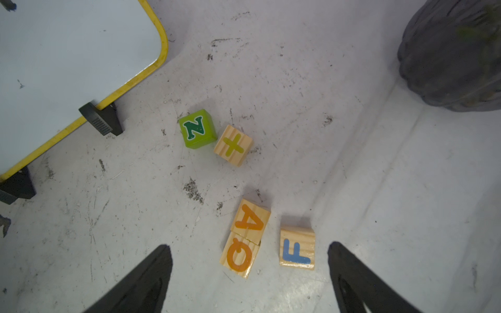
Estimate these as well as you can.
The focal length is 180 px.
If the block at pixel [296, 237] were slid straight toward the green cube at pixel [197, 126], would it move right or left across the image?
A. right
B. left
B

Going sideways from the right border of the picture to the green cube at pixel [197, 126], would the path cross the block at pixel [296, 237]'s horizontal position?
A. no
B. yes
B

